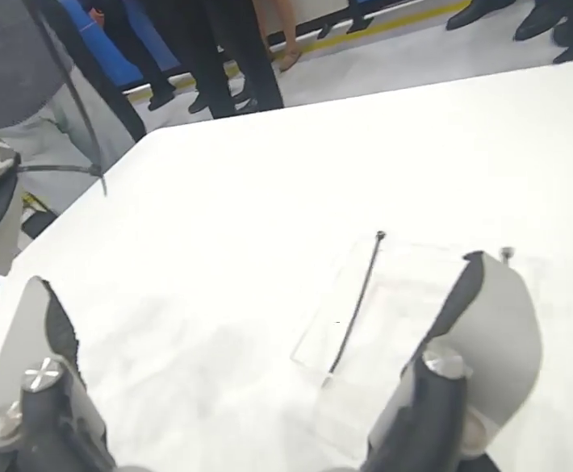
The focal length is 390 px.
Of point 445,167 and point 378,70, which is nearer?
point 445,167

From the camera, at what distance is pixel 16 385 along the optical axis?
75 millimetres

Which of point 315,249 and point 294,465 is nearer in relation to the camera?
point 294,465

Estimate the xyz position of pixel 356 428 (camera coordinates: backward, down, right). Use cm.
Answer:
(-19.7, 10.5, 3.9)

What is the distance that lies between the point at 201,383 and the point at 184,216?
0.216 m

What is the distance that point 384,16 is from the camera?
215.1 cm

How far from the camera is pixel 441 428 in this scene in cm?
6.9

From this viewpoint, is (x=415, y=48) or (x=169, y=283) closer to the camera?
(x=169, y=283)

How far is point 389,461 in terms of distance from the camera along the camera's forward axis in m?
0.064

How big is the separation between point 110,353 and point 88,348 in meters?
0.036

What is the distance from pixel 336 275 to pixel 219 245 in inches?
5.05

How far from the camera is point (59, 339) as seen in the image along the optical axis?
0.292 feet

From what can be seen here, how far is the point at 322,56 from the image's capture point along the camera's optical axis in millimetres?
2175

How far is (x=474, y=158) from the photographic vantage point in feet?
0.994

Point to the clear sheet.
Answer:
[413,290]

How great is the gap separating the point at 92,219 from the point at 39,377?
0.502 metres

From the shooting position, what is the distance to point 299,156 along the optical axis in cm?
40.4

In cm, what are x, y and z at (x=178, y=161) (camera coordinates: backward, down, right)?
(-52.9, -10.6, -15.4)
